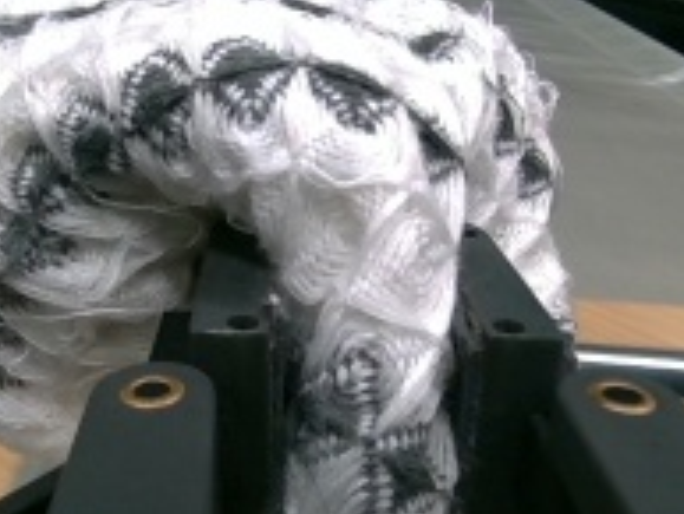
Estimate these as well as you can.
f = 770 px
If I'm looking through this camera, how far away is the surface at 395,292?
7.7 centimeters.
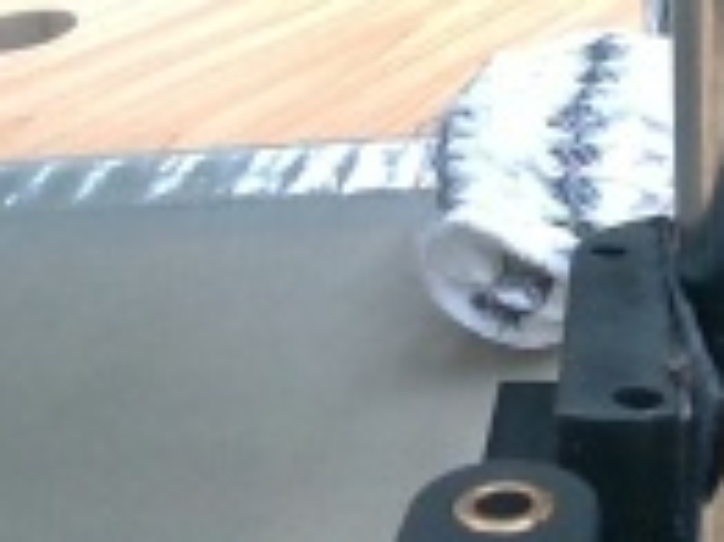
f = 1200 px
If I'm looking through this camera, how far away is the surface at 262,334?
32.1 centimeters.
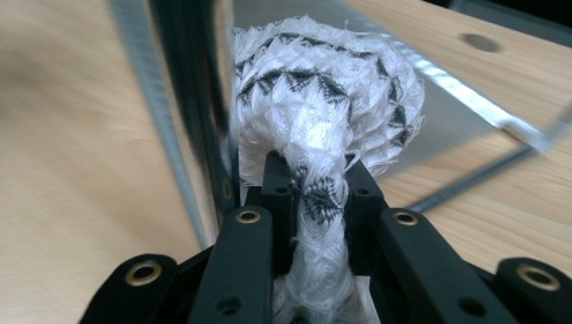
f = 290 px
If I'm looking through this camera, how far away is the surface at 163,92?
23.3 centimeters.
